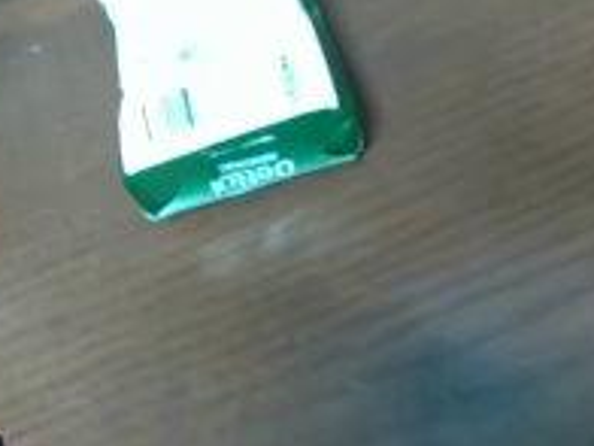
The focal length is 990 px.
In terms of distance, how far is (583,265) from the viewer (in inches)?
8.71

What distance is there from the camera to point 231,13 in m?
0.257

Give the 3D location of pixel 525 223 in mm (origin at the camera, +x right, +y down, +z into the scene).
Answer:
(55, 0, 231)

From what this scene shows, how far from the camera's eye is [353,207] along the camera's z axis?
9.73 inches

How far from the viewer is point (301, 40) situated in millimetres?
247

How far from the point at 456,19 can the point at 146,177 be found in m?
0.096

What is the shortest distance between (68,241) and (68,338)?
0.028 m

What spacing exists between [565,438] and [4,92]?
0.190m

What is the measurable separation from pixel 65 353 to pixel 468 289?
97 millimetres

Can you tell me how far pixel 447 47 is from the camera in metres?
0.267

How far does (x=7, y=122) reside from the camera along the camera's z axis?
29.5 cm

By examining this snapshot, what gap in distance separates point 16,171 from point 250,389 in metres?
0.099

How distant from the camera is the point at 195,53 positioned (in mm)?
252

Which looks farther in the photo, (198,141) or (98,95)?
(98,95)

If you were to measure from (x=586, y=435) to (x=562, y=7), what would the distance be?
122 millimetres

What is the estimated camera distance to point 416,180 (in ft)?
0.808

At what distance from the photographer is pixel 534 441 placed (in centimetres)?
20.4

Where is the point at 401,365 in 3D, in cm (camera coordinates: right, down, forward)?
(2.4, 3.2, 22.2)

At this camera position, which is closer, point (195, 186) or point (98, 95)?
point (195, 186)

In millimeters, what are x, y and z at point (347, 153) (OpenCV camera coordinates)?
(13, -18, 248)
